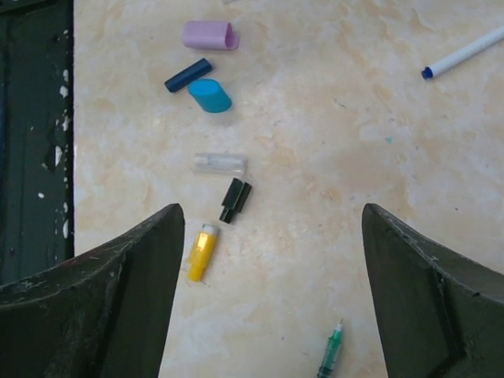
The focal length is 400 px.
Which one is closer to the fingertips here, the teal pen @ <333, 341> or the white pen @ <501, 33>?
The teal pen.
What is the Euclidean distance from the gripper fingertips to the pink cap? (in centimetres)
22.6 centimetres.
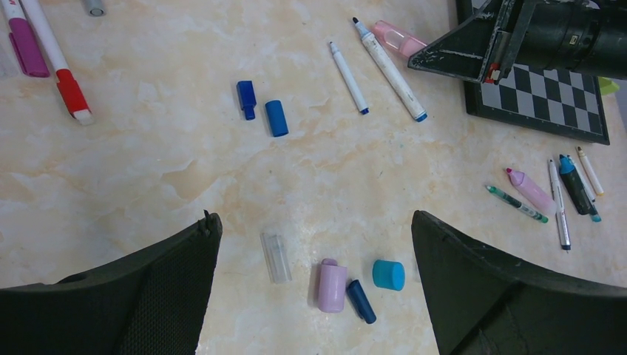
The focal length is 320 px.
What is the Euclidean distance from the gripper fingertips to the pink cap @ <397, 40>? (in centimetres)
30.2 centimetres.
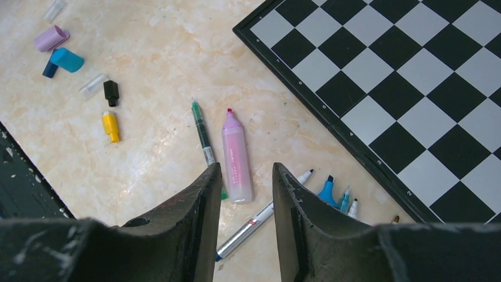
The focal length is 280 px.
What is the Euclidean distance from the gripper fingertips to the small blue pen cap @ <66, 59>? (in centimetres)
33.9 centimetres.
